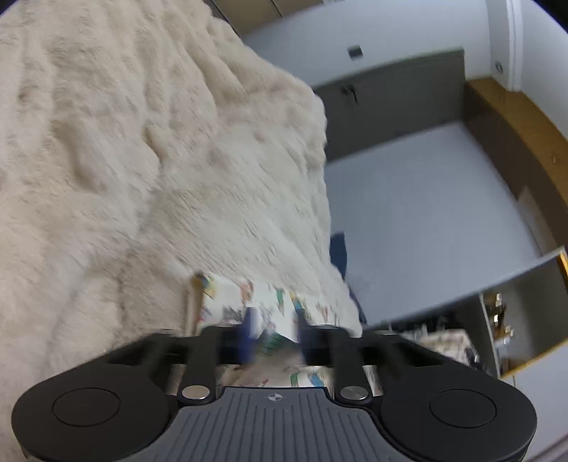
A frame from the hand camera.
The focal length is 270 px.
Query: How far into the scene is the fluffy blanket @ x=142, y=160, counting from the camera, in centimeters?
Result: Maybe 20.9 centimeters.
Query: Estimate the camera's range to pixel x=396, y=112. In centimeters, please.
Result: The camera is 197.1 centimeters from pixel x=396, y=112.
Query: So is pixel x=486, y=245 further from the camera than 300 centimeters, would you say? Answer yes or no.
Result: no
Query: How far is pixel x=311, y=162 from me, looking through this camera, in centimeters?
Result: 49.6 centimeters, roughly.
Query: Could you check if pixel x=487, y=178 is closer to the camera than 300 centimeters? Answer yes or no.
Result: yes
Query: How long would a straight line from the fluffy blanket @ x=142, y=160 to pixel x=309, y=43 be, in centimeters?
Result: Estimated: 187.0 centimeters.
